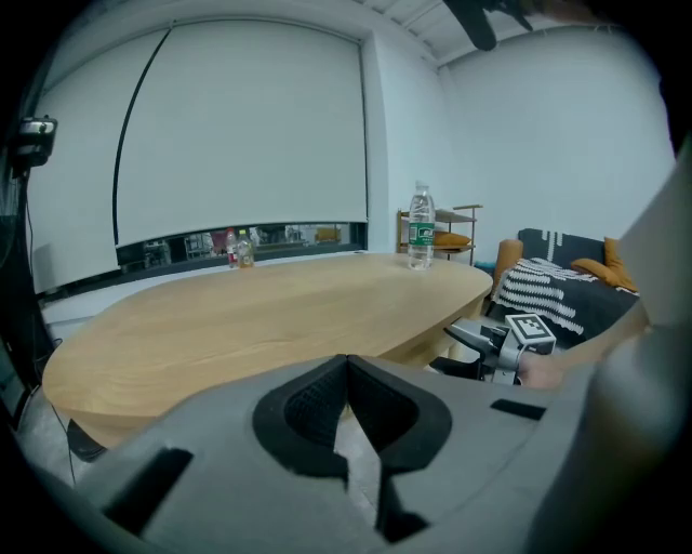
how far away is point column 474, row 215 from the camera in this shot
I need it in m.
About 1.125 metres from the camera.

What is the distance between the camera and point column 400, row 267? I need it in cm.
It's 43.8 centimetres away.

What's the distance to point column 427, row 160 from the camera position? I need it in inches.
44.1 inches.

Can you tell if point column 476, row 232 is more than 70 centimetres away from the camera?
Yes

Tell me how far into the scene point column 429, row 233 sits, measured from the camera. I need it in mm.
The depth is 367 millimetres.

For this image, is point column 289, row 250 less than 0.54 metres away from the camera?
No

